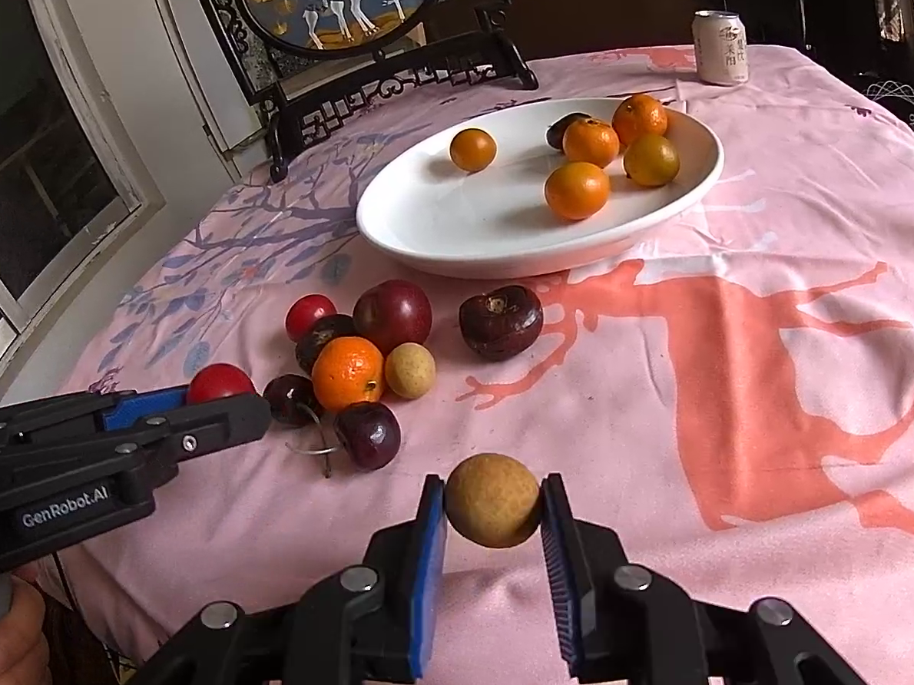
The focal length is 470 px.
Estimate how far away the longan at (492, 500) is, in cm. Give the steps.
Real size ≈ 2.4 cm
Opposite edges: (492, 453), (492, 548)
Size in the image = 548 - 453 = 95 px
Distance = focal length * real size / size in the image = 470 * 2.4 / 95 = 11.9 cm
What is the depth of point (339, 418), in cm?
19.7
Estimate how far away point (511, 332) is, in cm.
21.5
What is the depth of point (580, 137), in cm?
30.6
